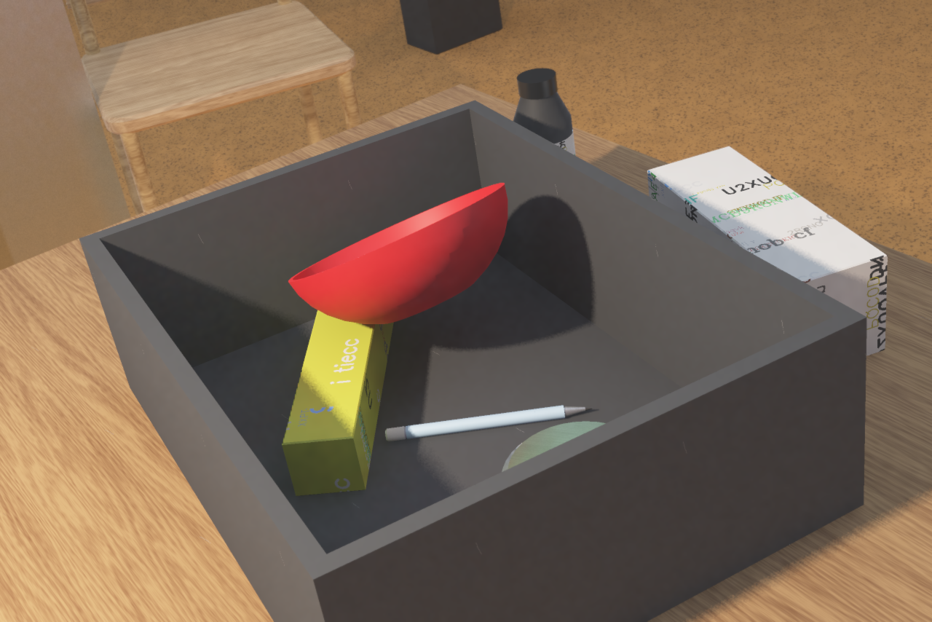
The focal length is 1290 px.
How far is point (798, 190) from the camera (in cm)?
253.8
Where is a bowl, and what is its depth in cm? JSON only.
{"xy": [410, 261], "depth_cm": 76.0}
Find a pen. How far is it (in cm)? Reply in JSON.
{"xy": [482, 422], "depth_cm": 79.5}
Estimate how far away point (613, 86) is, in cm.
312.8
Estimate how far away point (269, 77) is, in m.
2.179
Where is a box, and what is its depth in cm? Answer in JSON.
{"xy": [336, 406], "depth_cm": 77.3}
